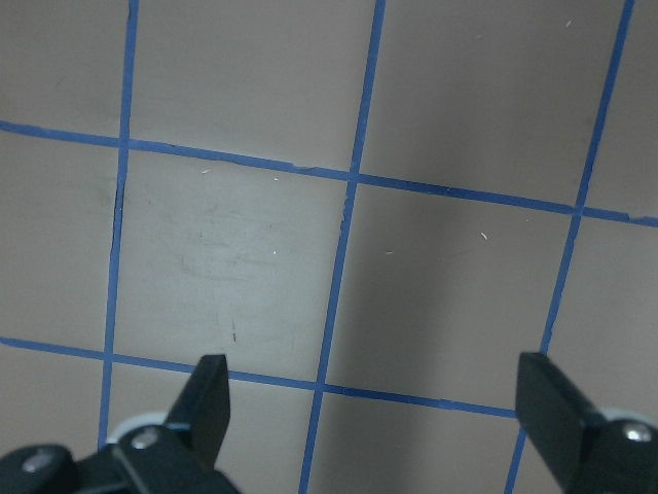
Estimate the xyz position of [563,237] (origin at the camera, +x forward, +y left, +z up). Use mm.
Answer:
(511, -241, 9)

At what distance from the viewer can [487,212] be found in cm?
50.6

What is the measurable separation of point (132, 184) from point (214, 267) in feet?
0.396

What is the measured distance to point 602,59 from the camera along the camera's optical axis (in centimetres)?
47.8

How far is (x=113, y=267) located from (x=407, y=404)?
359 millimetres

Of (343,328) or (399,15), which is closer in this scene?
(399,15)

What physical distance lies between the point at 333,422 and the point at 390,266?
0.635 feet

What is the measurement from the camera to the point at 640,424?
99mm

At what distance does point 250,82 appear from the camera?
19.07 inches

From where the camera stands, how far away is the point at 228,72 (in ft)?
1.583

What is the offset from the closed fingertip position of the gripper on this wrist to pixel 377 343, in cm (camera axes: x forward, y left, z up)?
(37.4, -3.3, -7.0)

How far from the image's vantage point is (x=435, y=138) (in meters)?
0.493

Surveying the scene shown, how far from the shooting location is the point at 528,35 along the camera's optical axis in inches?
18.68

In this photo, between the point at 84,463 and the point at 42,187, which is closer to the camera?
the point at 84,463

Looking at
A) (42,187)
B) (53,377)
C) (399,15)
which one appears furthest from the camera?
(53,377)

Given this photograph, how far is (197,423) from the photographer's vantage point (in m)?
0.114

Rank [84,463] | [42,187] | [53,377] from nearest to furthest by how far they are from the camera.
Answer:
[84,463], [42,187], [53,377]

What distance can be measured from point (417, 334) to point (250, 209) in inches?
8.97

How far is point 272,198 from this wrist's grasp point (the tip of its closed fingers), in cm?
36.6

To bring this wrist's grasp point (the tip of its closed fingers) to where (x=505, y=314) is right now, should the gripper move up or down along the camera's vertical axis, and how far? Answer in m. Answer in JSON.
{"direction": "down", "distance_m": 0.037}

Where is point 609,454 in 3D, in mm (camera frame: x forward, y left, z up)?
(91, -52, -40)

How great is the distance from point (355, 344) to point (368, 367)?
0.032 m

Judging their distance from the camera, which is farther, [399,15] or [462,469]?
[462,469]

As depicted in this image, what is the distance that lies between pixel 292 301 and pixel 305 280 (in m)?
0.028

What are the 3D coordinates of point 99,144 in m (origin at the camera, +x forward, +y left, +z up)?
(0.496, 0.246, 0.104)

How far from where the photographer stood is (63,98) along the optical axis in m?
0.488

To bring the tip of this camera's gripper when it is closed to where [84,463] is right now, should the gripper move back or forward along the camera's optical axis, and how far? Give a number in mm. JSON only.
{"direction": "back", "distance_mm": 60}
